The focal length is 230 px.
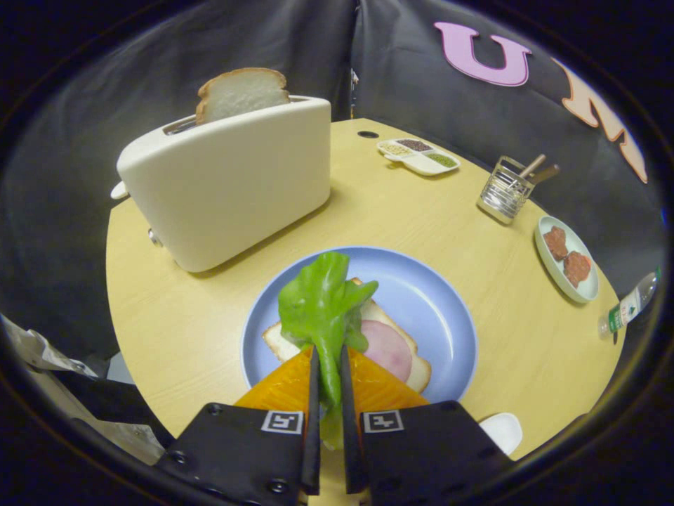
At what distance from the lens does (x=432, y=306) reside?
0.672 ft

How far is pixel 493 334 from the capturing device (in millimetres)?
200

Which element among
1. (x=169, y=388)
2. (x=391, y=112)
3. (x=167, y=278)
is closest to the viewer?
(x=169, y=388)

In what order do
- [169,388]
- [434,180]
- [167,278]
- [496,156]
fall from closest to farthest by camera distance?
[169,388]
[167,278]
[434,180]
[496,156]

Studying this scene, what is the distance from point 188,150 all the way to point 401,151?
15.94 inches

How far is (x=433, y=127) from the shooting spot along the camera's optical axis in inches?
22.23

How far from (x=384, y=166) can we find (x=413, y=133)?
378 mm

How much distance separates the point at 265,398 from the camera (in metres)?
0.079

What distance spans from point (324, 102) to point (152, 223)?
0.656 feet

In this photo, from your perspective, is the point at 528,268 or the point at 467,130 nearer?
the point at 528,268

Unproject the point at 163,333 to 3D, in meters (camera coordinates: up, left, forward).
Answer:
(-0.098, 0.189, 0.183)

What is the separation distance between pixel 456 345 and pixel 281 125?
10.65 inches

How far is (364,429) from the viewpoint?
0.179 feet

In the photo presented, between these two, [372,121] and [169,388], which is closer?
[169,388]

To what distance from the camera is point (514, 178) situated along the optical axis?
25.5cm

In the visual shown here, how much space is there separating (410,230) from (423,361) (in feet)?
0.626

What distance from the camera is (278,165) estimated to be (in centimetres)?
19.3

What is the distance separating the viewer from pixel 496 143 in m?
0.458

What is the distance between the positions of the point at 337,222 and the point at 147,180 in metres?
0.224

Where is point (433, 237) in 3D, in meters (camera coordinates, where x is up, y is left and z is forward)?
(0.025, -0.129, 0.288)

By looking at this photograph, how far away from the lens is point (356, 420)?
0.204 ft

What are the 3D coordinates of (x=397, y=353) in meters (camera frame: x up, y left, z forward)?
(-0.091, -0.048, 0.162)

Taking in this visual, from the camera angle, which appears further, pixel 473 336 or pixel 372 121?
pixel 372 121
